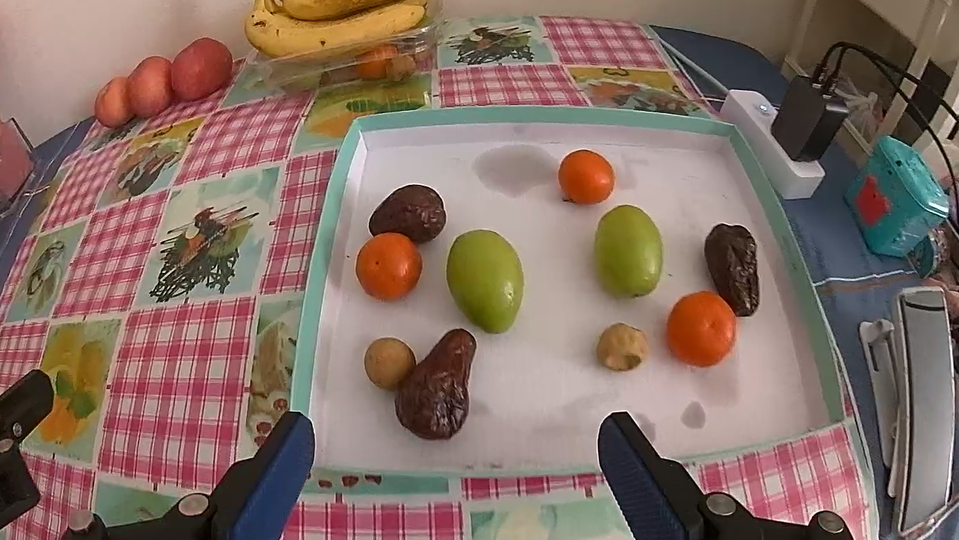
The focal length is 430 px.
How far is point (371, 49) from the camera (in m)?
0.31
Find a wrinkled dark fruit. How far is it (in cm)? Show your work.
Pixel: (408, 213)
Edge pixels: (377, 206), (446, 220)
Size in the image = sqrt((446 - 377)**2 + (220 - 206)**2) = 70 px
True size ~ 4.1 cm
Depth = focal length * true size / size in the image = 430 * 4.1 / 70 = 25.2 cm
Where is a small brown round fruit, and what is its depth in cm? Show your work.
Pixel: (389, 362)
Edge pixels: (370, 380), (404, 342)
Size in the image = sqrt((404 - 370)**2 + (380 - 342)**2) = 51 px
True size ~ 2.4 cm
Depth = focal length * true size / size in the image = 430 * 2.4 / 51 = 20.2 cm
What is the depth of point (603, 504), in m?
0.18
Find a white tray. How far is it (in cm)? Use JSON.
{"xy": [794, 271], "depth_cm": 20.6}
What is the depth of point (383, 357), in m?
0.20
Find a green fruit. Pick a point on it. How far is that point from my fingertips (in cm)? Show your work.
Where the fingertips would meet: pixel (456, 421), depth ~ 12.9 cm
Green fruit: pixel (485, 282), depth ~ 20.5 cm
Ahead = object depth - fingertip depth = 20.5 - 12.9 = 7.6 cm
Right of the fingertips ~ 1.4 cm
Down from the fingertips ~ -4.7 cm
Total distance = sqrt(ahead**2 + right**2 + down**2) = sqrt(7.6**2 + 1.4**2 + (-4.7)**2) = 9.0 cm
